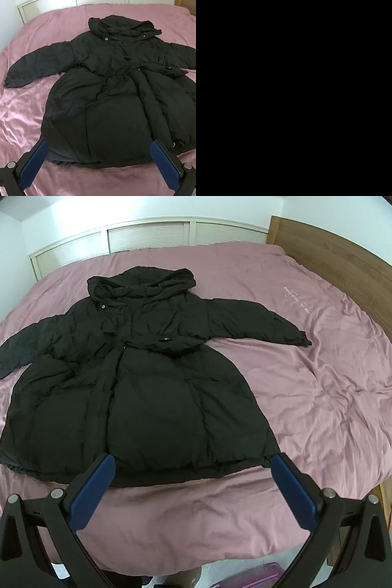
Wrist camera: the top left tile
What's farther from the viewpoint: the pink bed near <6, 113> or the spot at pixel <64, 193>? pink bed near <6, 113>
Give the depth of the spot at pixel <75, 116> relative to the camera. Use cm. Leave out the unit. 30.8
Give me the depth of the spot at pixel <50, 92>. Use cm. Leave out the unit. 34.5
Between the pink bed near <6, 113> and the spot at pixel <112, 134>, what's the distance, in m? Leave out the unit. 0.406
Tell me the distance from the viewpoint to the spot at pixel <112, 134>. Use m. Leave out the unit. 0.262
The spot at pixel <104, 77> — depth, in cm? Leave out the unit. 42.7
